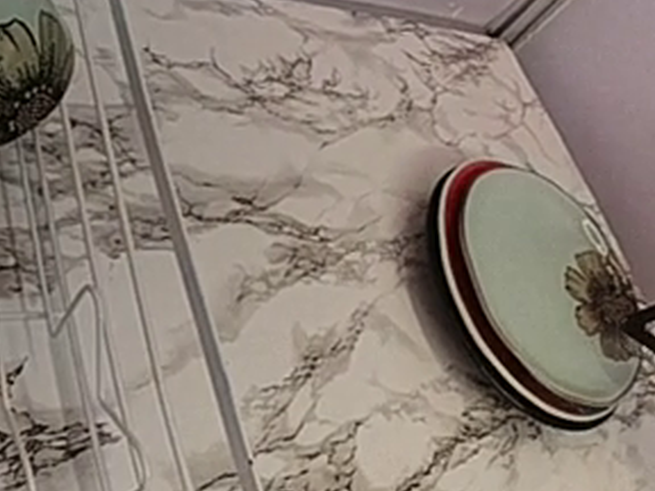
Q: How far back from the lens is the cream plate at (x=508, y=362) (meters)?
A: 0.488 m.
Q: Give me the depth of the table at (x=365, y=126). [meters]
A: 0.588 m.
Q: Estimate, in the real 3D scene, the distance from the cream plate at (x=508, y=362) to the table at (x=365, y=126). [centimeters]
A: 21.4 cm.
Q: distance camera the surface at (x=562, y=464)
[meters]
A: 0.530 m.
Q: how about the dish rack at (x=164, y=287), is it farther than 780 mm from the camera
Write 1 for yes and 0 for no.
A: 0
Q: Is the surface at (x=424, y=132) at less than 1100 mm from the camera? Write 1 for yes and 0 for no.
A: 1
